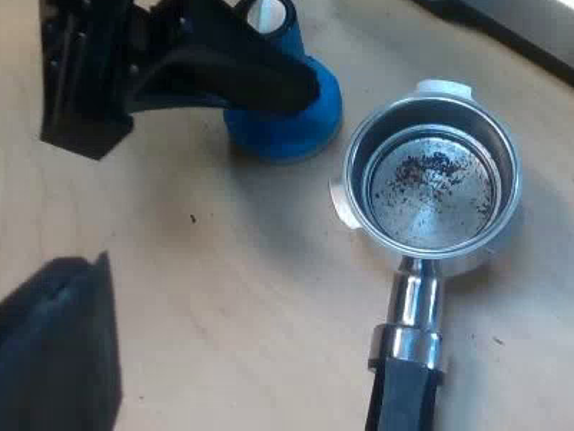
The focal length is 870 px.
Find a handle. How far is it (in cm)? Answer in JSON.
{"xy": [402, 405], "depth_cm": 28.0}
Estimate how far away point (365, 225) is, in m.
0.281
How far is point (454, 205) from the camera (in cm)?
30.4
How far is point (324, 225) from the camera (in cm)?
35.4
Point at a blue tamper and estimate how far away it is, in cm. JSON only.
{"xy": [281, 138], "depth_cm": 36.0}
